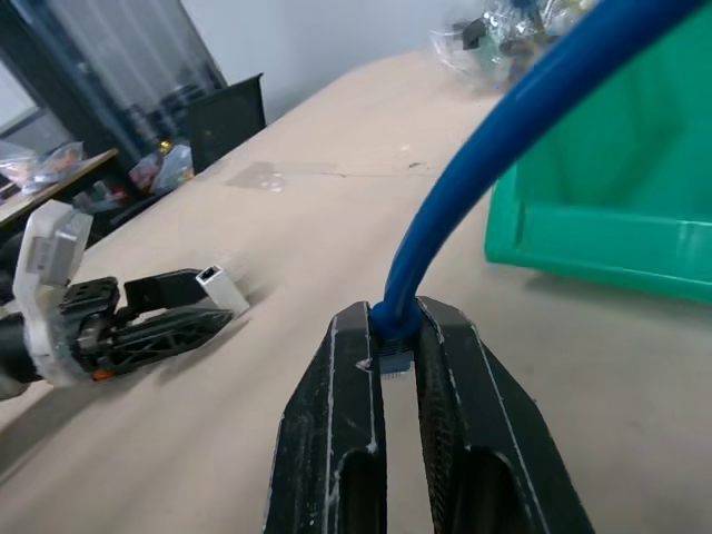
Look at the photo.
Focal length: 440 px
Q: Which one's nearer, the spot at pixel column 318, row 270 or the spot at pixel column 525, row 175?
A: the spot at pixel column 525, row 175
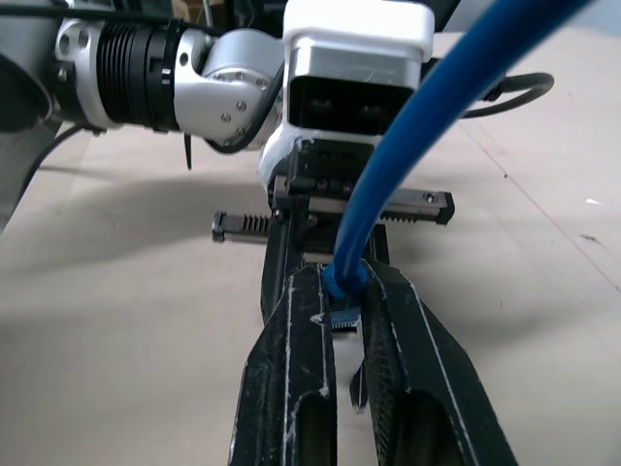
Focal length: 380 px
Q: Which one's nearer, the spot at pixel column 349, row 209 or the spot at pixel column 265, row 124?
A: the spot at pixel column 349, row 209
